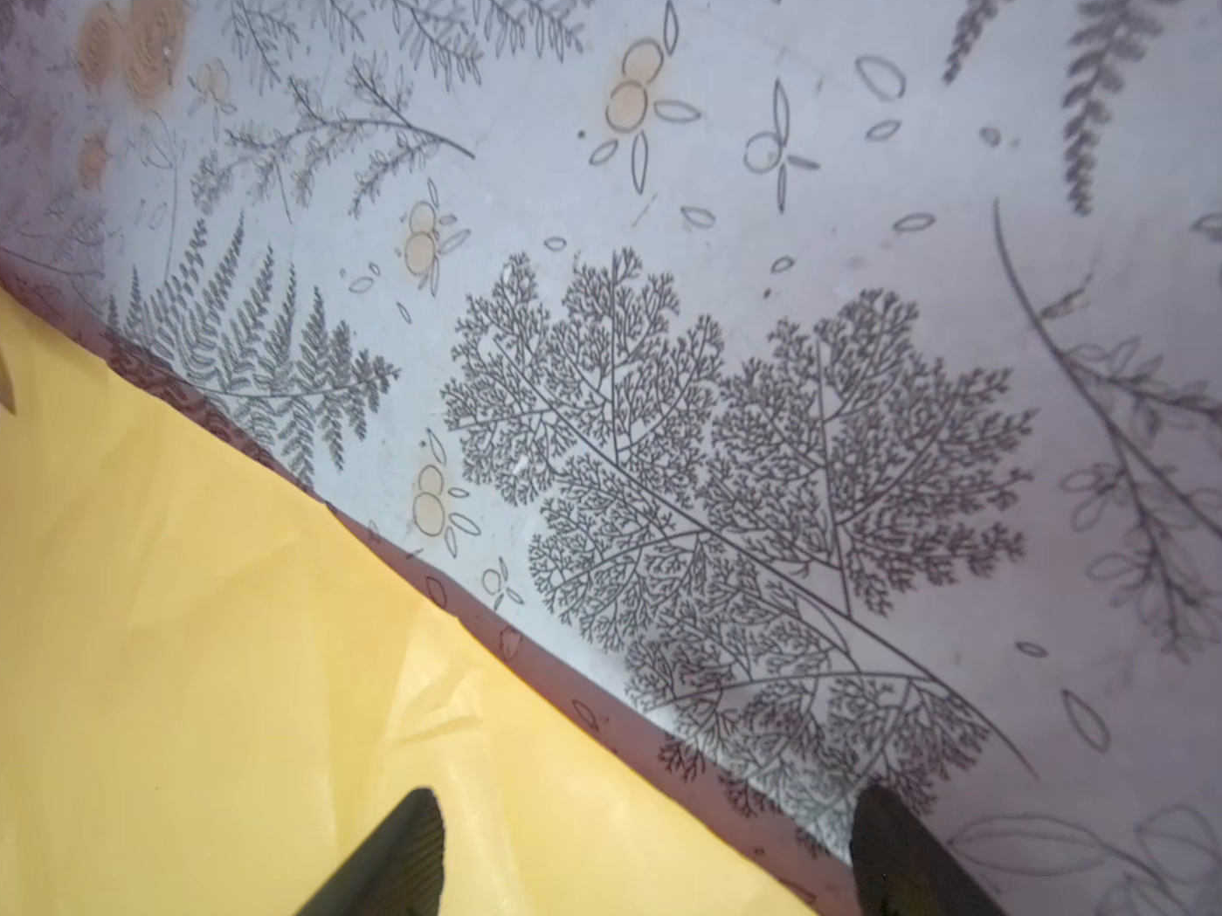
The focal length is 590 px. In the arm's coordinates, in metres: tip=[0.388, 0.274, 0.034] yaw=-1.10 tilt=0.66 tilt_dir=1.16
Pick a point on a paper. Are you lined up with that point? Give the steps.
Paper: at (182, 694)
Where the gripper would land, going straight down: (701, 775)
Error right in the image ≈ -0.192 m
Error up in the image ≈ -0.011 m, after correcting for the viewing angle (in raw pixels, the point is above the landing spot)
Image right, in the arm's axes = (cos(yaw), sin(yaw)) = (cos(-1.10), sin(-1.10)) = (0.454, -0.891)
Image up, in the arm's axes = (-sin(yaw), cos(yaw)) = (0.891, 0.454)
Move = error right · image right + error up · image up = -0.192 · (0.454, -0.891) + (-0.011) · (0.891, 0.454) = (-0.097, 0.166) m
Target = tip + move = (0.388, 0.274) + (-0.097, 0.166) = (0.291, 0.440) m
Length of the move = √((-0.097)² + 0.166²) = 0.192 m
Lined up (within 0.02 m)? 0.192 ≥ 0.02, so no
